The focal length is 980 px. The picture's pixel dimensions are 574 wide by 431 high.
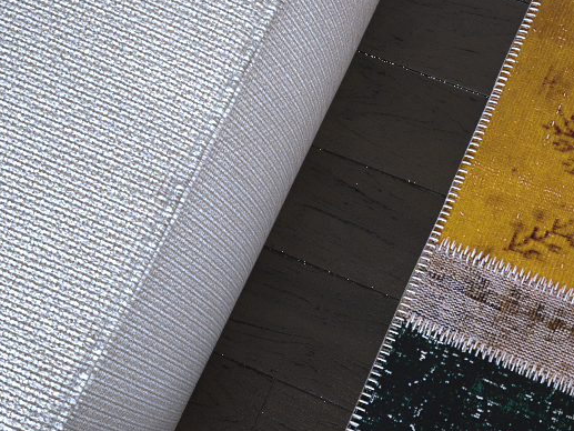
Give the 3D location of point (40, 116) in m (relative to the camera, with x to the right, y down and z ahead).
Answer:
(-0.23, -0.09, 0.96)

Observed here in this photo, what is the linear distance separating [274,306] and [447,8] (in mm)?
474

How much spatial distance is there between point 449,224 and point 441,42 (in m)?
0.26

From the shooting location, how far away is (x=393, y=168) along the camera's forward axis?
1.28 meters

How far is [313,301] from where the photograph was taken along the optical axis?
1.24 m

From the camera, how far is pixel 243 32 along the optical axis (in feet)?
3.22

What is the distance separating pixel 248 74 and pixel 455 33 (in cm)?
44

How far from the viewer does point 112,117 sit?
96cm

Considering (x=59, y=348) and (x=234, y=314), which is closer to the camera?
(x=59, y=348)

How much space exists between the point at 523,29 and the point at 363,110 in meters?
0.24

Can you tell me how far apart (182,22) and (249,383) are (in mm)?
469

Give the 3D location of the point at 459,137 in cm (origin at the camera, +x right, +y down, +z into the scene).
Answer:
(23, -10, 128)

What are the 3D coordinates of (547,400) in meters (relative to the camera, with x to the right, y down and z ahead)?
(0.31, 0.22, 1.15)

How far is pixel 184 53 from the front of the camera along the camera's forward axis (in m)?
0.97

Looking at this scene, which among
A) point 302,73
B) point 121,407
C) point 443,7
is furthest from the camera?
point 443,7

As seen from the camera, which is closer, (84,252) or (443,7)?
(84,252)

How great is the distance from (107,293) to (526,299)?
53cm

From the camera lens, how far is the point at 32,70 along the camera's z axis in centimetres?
97

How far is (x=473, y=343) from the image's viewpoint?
1.18m

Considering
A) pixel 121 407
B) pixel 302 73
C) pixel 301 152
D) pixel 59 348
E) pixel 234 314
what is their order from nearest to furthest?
pixel 59 348
pixel 121 407
pixel 302 73
pixel 301 152
pixel 234 314

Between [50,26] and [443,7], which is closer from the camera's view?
[50,26]

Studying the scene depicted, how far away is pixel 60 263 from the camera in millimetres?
922

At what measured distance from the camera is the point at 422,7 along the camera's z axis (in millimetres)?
1352
